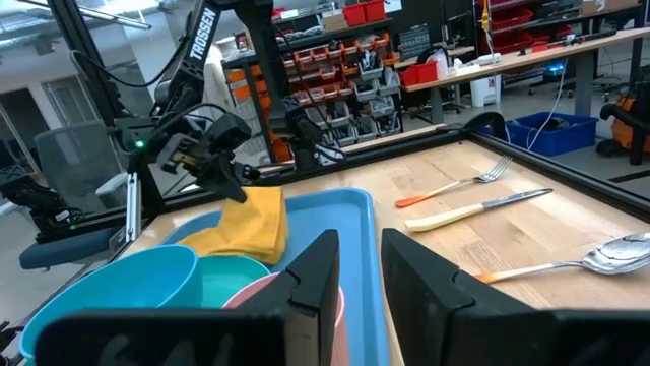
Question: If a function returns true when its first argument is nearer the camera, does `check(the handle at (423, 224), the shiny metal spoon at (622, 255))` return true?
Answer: no

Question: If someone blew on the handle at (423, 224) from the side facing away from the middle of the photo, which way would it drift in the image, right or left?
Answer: left

